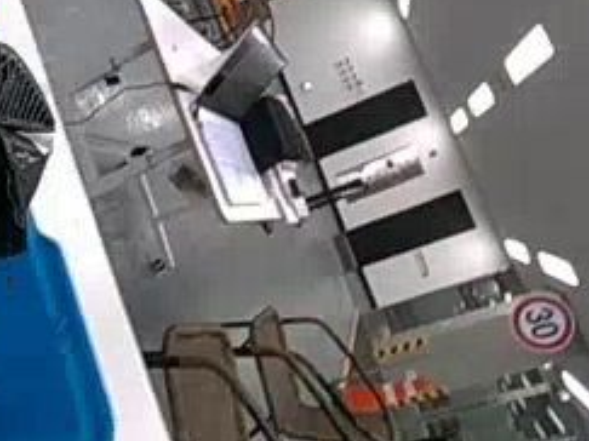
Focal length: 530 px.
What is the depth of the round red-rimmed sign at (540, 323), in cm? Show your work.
True size ≈ 48.9 cm
Edges: (512, 323), (575, 323)
Size in the image = 575 − 512 = 63 px
Depth = focal length × true size / size in the image = 530 × 48.9 / 63 = 411.4 cm
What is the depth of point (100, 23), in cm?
299.1
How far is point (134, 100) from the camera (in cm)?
301.7
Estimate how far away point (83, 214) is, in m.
0.483
